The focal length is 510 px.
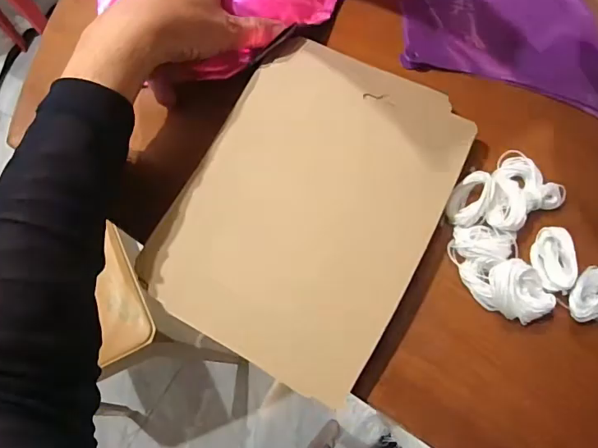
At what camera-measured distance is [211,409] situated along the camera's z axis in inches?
42.00

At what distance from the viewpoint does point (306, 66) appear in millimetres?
314

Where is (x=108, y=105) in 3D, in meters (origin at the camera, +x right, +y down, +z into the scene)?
(-0.098, -0.063, 0.244)

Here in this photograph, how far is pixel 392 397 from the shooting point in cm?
26.7

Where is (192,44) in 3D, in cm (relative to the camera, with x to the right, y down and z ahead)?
(-6.0, -10.8, 28.1)

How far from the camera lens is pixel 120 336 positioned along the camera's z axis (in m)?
0.639

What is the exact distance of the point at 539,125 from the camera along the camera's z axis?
306mm

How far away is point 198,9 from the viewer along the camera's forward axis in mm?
276

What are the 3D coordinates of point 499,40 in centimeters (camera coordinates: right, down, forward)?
(14.6, -13.0, 32.2)

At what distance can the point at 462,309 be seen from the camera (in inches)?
10.91

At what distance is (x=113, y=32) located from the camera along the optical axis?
0.792 ft

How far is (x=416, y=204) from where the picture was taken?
26.9cm
